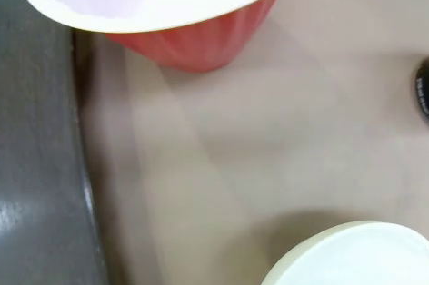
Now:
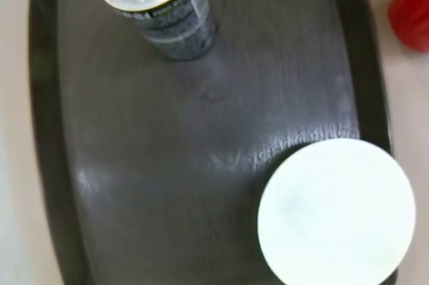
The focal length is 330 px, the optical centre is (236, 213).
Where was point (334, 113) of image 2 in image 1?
[52, 195]
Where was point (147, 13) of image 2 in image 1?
out of view
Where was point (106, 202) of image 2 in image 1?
out of view
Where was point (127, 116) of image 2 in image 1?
out of view
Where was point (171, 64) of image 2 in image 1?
out of view
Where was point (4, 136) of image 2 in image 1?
out of view
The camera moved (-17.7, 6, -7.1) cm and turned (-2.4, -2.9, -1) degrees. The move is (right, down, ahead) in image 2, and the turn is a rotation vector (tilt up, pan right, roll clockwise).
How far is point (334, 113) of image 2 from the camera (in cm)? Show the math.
Match in image 1: (52, 195)
Lens distortion: too large to triangulate
Depth ≈ 24.9 cm
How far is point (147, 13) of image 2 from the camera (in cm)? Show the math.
Match in image 1: out of view, so can't triangulate
Depth ≈ 14.1 cm
